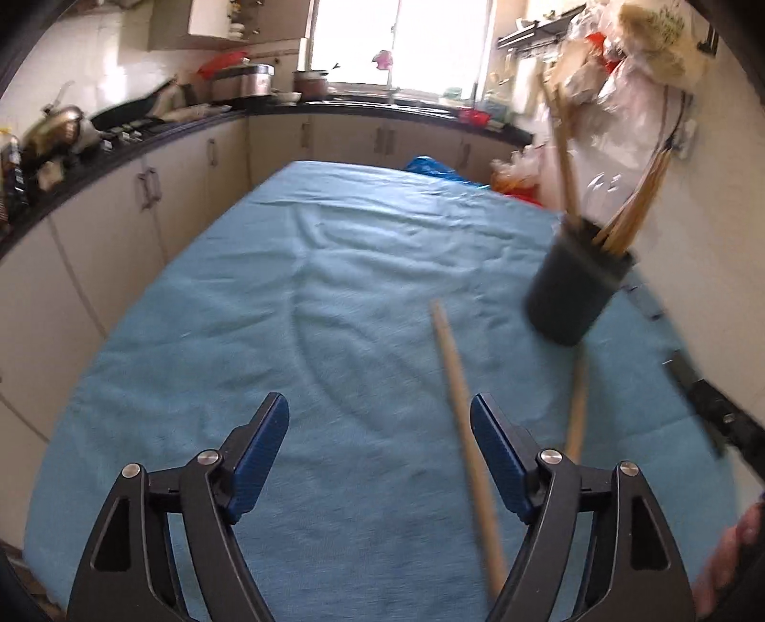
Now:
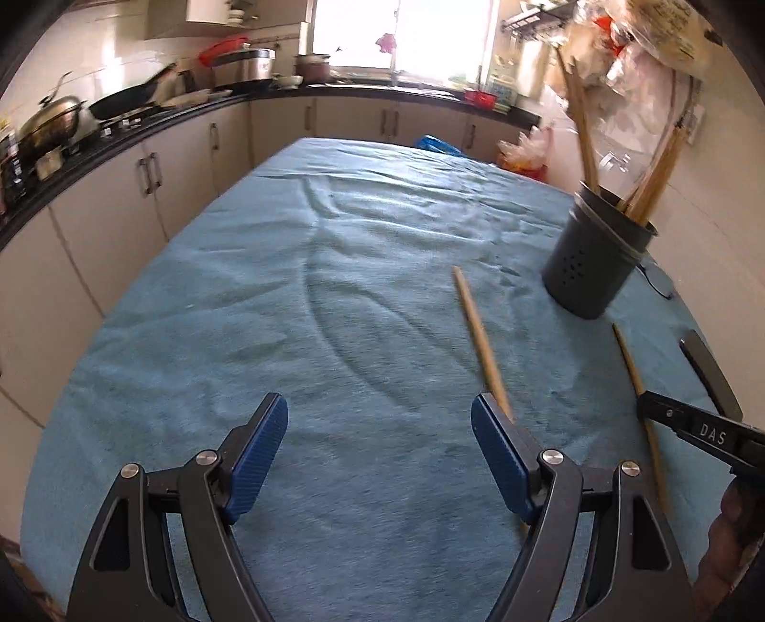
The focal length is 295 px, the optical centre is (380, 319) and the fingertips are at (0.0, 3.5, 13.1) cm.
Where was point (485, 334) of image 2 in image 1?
[459, 366]
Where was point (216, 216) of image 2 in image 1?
[210, 243]
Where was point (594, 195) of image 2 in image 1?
[573, 227]
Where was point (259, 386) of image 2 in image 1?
[247, 411]
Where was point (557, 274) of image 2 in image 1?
[534, 305]
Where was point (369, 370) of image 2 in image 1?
[347, 399]
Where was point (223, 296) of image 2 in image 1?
[214, 326]
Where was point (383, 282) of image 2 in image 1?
[365, 314]
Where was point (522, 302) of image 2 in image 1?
[499, 332]
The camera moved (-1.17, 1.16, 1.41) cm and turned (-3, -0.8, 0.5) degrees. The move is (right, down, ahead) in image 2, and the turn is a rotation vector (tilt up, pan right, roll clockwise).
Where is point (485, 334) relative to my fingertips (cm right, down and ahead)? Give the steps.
In image 1: (459, 366)
Lens distortion: too large to triangulate
Depth by eye ≈ 18.8 cm
Right of the camera ≈ 7.0 cm
Down from the camera ≈ 1.0 cm
From the fingertips = (right, down, depth) - fingertips = (7.0, 1.0, 18.8) - (0.0, 3.5, 13.1) = (7.0, -2.5, 5.7) cm
If I closed now, would that point be between the fingertips? no
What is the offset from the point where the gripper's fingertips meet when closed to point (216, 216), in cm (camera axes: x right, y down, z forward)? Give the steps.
In image 1: (210, 243)
Lens distortion: too large to triangulate
Depth by eye ≈ 25.2 cm
Right of the camera ≈ -16.7 cm
Down from the camera ≈ -10.4 cm
From the fingertips = (right, down, depth) - fingertips = (-16.7, -10.4, 25.2) - (0.0, 3.5, 13.1) = (-16.7, -13.9, 12.1) cm
If I closed now, would that point be between the fingertips? no
